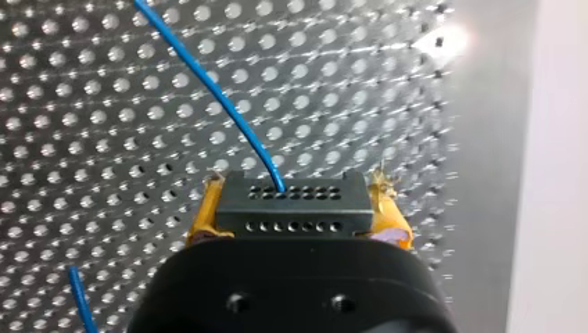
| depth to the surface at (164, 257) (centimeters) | 31 |
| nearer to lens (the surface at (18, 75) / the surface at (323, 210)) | surface at (323, 210) |
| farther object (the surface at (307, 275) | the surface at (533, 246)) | surface at (533, 246) |
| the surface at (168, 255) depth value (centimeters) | 31 |
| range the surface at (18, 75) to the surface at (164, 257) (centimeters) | 16 |
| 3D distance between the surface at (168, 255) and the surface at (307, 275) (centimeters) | 26 |
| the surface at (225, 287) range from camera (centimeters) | 8 |
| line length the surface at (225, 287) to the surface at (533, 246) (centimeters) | 32 |
